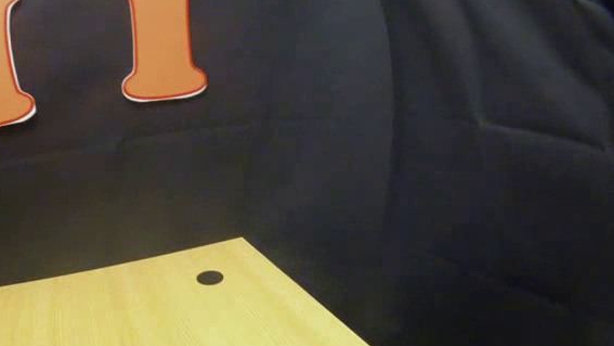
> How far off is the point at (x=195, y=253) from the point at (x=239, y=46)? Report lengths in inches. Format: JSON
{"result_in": 20.4}
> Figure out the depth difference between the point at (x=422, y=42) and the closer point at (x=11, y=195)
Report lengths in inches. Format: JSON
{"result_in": 6.3}
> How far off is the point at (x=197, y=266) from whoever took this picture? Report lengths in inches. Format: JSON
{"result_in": 26.7}
